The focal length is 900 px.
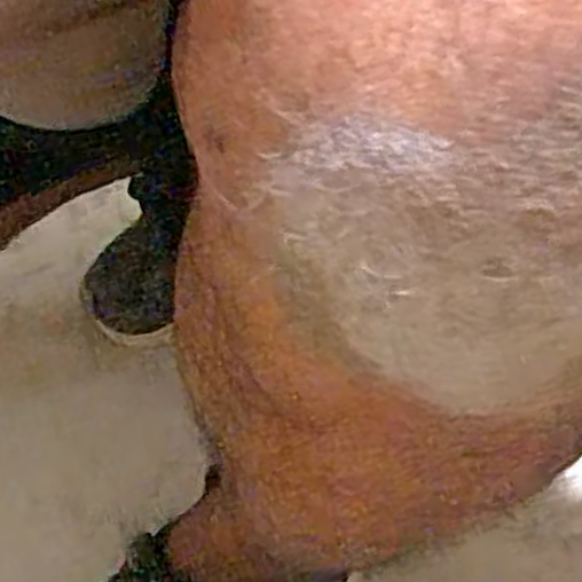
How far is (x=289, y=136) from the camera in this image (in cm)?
14.5

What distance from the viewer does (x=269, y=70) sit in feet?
0.47

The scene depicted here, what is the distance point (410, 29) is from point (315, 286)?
0.153ft

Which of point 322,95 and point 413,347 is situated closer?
point 322,95

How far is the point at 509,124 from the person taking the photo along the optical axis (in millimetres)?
134

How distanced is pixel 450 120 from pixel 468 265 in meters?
0.02

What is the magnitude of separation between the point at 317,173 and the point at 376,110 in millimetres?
14

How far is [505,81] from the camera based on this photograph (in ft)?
0.43

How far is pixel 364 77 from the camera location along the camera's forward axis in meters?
0.14

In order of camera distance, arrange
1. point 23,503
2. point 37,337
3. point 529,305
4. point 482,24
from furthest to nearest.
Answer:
1. point 37,337
2. point 23,503
3. point 529,305
4. point 482,24

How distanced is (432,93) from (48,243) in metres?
0.64

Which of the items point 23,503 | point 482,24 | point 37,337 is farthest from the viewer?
point 37,337

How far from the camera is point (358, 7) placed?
5.23 inches

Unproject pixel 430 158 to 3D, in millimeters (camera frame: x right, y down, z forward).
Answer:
(20, -20, 137)

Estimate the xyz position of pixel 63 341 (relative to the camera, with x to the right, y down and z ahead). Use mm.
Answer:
(-178, 40, 691)

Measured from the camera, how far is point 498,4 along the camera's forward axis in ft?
0.42

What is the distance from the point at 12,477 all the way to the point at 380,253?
0.55m

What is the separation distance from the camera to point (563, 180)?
139 millimetres

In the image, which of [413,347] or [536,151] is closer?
[536,151]

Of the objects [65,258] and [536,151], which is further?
[65,258]

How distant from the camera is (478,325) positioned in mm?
154

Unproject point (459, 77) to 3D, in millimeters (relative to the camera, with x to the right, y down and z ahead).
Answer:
(24, -30, 132)
